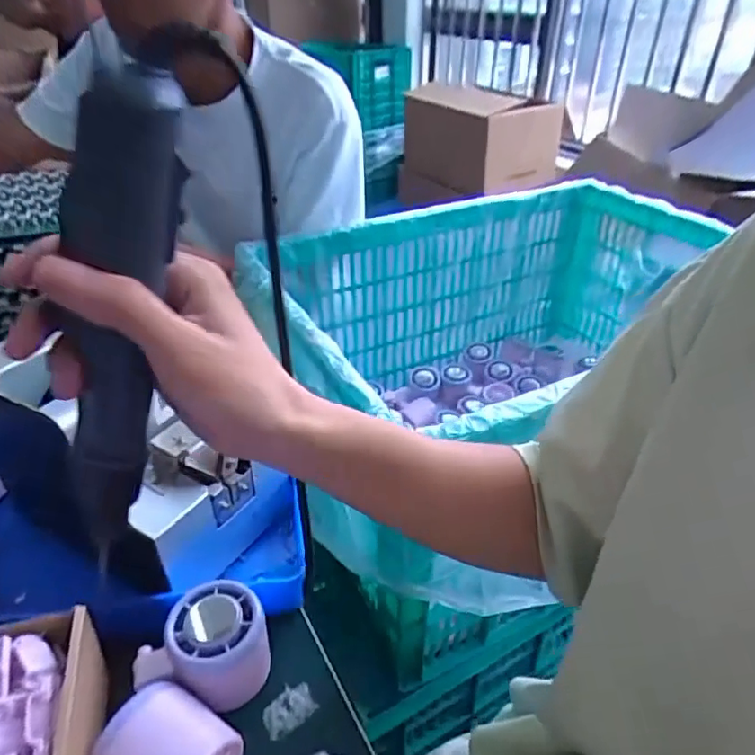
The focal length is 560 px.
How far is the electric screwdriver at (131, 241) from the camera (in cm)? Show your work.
Opposite edges: (138, 61), (98, 564)
Physical size across the view ~ 21.3 cm
Apparent size = sqrt((138 - 98)**2 + (564 - 61)**2) = 505 px
Distance = focal length * physical size / apparent size = 560 * 21.3 / 505 = 23.6 cm
